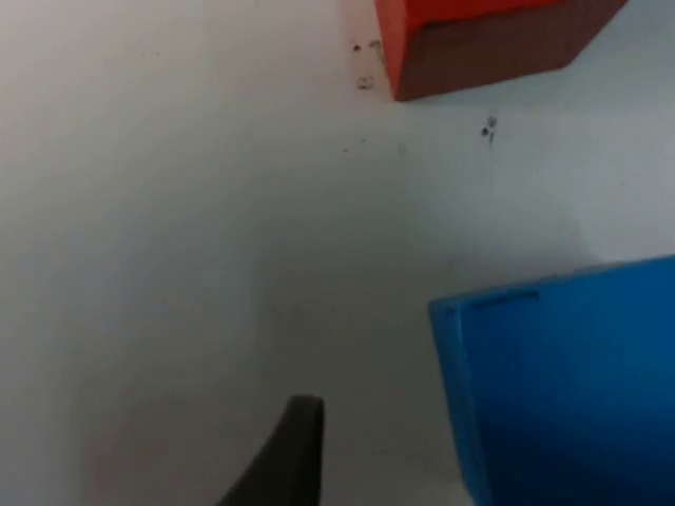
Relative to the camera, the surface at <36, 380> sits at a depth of 7.2 in.
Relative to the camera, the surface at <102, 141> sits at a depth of 7.4 in.
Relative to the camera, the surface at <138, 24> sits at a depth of 7.5 in.
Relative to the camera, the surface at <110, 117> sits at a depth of 7.4 in.
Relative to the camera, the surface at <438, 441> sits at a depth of 7.0 in.
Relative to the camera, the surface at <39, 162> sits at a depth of 7.4 in.
